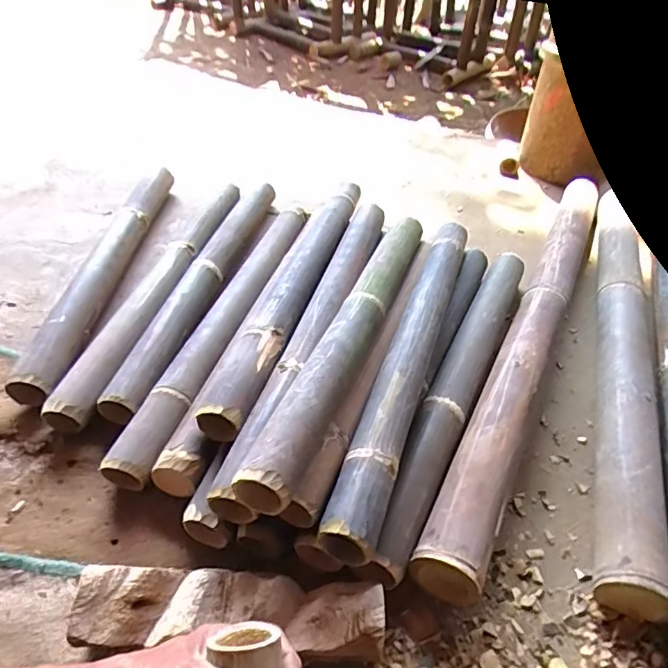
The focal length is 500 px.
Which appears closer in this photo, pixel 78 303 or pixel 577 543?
pixel 577 543

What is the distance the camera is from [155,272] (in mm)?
843

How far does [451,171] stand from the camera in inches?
52.69

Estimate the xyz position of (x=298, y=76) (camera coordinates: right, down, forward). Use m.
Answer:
(-0.176, -1.298, 2.495)

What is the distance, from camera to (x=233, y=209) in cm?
101.0

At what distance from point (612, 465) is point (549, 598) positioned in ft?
0.604

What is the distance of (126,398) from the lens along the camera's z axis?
2.147ft

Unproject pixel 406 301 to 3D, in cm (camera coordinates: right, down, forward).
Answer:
(11.7, -5.3, 80.0)

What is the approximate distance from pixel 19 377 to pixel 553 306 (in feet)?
2.666

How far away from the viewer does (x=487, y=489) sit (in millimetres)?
571

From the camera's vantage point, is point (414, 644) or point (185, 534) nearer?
point (414, 644)

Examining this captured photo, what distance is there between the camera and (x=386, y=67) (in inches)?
103.05

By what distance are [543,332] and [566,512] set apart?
27.1 cm

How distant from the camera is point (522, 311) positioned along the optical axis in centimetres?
84.6

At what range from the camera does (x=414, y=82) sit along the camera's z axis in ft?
8.058

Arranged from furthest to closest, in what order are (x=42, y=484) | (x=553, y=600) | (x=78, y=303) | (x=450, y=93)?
(x=450, y=93), (x=78, y=303), (x=42, y=484), (x=553, y=600)

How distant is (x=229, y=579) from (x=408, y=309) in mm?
434

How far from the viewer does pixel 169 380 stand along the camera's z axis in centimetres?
68.2

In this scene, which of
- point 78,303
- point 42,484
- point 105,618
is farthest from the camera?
point 78,303

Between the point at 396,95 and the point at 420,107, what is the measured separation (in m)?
0.154

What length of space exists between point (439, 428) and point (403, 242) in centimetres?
36.2

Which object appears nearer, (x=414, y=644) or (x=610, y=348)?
(x=414, y=644)

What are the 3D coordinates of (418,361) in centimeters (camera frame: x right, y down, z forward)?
(11.1, 3.6, 65.5)
